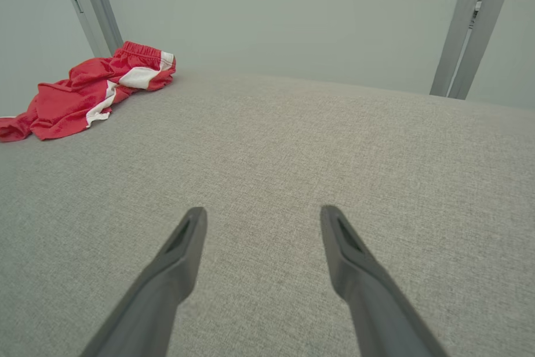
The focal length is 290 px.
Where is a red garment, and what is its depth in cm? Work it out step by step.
Position in the image: (71, 103)
Edges: (0, 138), (169, 53)
Apparent span = √((169 − 0)² + (138 − 53)²) = 189 px
True span ≈ 26.9 cm
Distance = focal length × true span ÷ apparent span = 290 × 26.9 ÷ 189 = 41.3 cm
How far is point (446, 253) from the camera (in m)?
0.186
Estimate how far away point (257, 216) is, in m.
0.228
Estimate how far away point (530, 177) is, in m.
0.228
